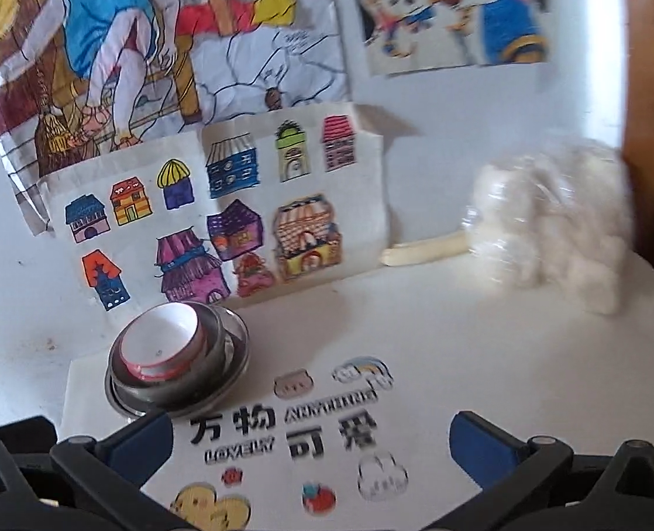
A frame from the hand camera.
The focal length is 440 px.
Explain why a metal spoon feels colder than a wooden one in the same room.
Metal conducts heat away from your hand faster than wood does.
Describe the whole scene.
A white surface printed with Chinese characters, English words and small cartoon pictures stands against a pale wall covered in colorful drawings, including a sheet of little houses. A stack of nested bowls sits on the left, and a clear plastic-wrapped bundle of something whitish rests at the back right. Dark gripper parts with blue pads reach in from the bottom corners.
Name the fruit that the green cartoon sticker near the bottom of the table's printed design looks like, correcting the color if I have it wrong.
Red
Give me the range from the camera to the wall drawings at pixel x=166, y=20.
343 mm.
